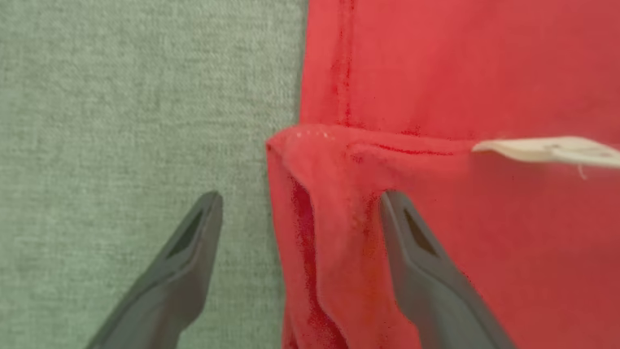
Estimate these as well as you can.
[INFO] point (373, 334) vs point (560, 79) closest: point (373, 334)
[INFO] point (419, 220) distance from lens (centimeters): 9.5
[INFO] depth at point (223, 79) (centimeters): 12.1
